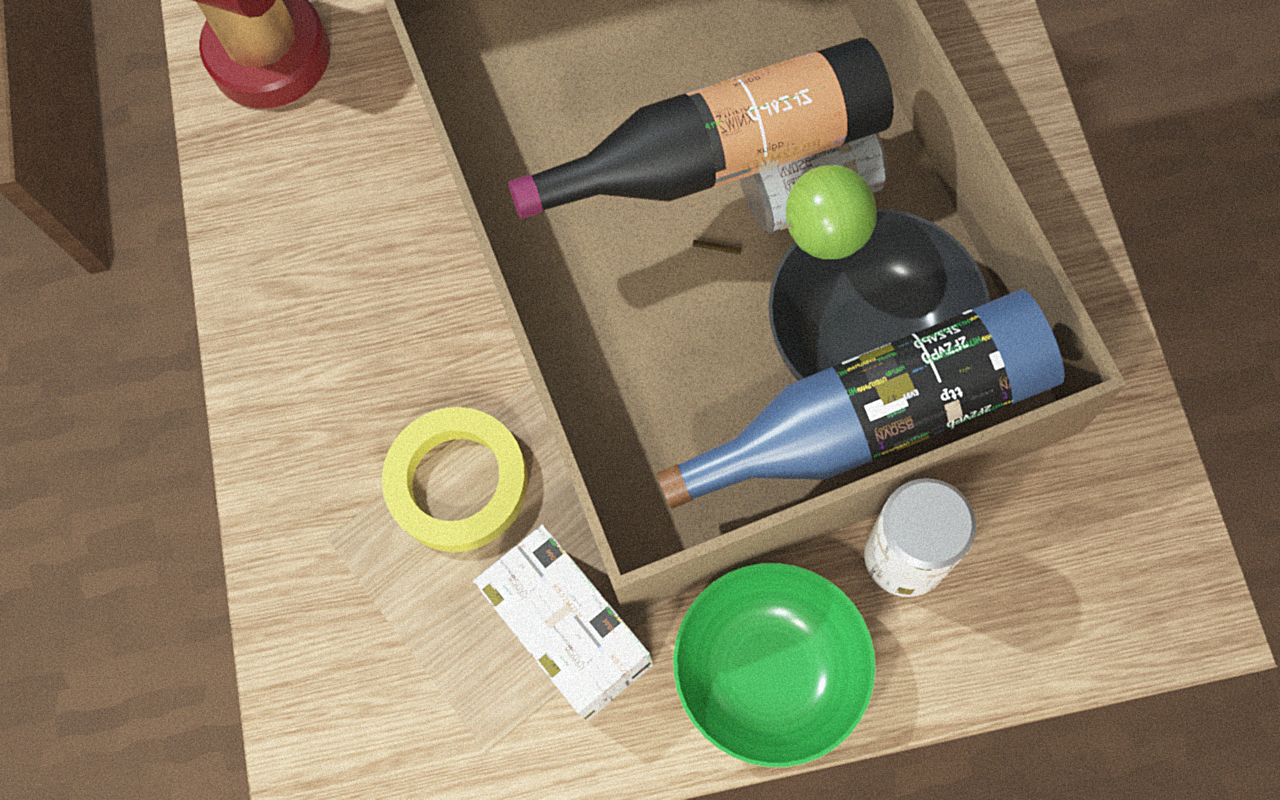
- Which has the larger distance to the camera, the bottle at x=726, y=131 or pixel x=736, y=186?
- Probably pixel x=736, y=186.
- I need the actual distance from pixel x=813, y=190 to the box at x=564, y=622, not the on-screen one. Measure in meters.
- Approximately 0.38 meters.
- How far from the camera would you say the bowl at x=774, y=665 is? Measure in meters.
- The bowl at x=774, y=665 sits about 1.02 meters away.
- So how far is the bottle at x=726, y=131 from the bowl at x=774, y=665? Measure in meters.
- 0.41 meters or so.
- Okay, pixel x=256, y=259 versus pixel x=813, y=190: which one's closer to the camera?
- Pixel x=813, y=190.
